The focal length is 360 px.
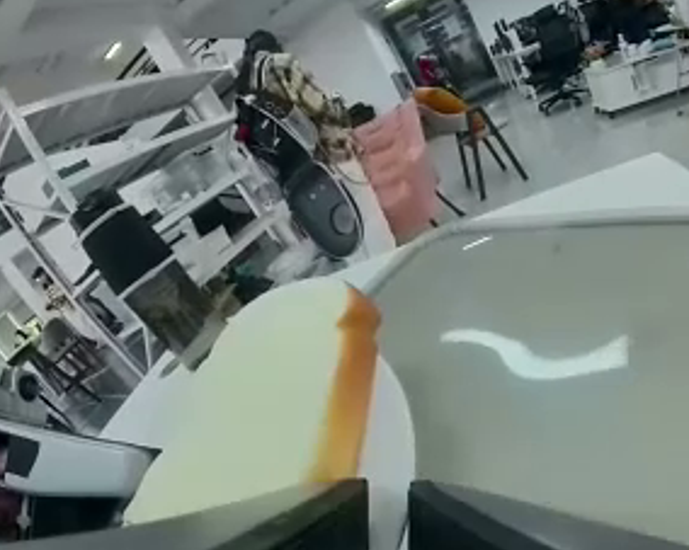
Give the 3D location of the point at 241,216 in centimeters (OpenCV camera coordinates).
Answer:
(-109.9, -62.2, 388.4)

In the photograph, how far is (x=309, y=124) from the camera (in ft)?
5.225

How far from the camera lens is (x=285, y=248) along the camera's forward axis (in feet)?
12.457

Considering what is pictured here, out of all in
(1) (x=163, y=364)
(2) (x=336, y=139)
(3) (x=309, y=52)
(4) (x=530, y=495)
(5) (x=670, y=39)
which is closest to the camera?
(4) (x=530, y=495)

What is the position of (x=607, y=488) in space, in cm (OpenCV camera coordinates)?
(10.5, 8.6, 11.1)

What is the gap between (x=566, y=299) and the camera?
21.5cm

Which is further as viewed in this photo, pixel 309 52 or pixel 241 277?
pixel 309 52

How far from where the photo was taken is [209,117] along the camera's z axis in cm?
338.6

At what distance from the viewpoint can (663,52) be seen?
2163mm

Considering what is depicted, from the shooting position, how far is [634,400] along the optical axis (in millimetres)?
132

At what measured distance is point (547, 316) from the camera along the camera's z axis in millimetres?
213

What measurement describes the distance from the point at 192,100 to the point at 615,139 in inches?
145.35

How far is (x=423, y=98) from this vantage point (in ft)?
7.814

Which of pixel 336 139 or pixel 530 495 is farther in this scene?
pixel 336 139

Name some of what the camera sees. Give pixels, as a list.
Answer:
- plate (386, 466)
- bread (238, 415)

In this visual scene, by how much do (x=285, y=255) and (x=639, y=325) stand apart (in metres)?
3.248

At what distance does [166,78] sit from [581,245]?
9.504ft
